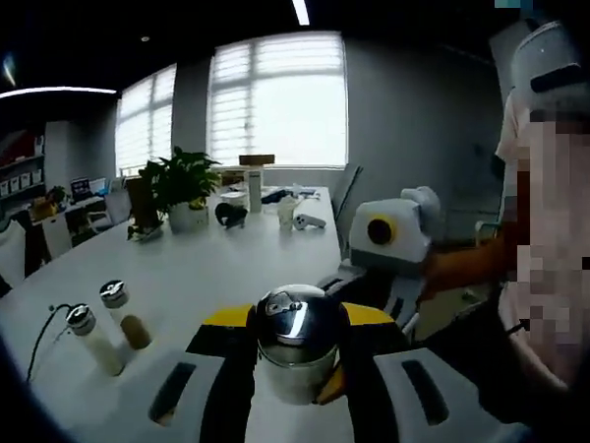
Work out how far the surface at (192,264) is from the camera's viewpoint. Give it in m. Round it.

0.56 meters

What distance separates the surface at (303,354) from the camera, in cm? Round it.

9 centimeters

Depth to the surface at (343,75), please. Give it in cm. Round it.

186 centimeters

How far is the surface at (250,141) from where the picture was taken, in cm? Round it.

230 centimeters

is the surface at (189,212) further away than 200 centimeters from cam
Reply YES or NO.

NO

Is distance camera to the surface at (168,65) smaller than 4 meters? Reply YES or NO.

YES

